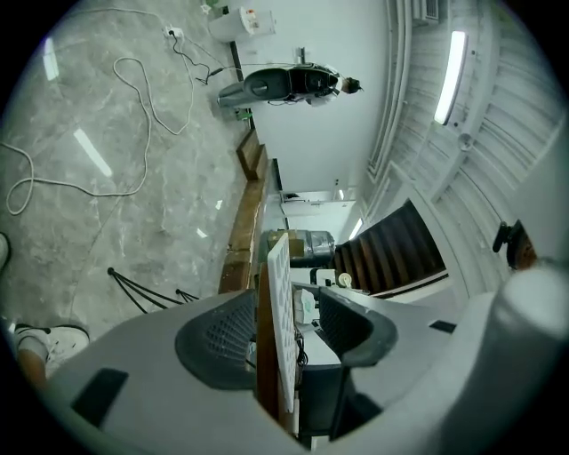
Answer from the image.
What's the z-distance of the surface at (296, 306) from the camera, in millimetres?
Depth: 378 mm.

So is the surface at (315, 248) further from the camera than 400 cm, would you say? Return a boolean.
false

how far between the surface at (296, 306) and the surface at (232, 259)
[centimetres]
My estimate is 105.4 cm.

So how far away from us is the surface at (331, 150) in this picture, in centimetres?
About 253.9 cm.

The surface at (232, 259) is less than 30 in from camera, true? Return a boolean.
false

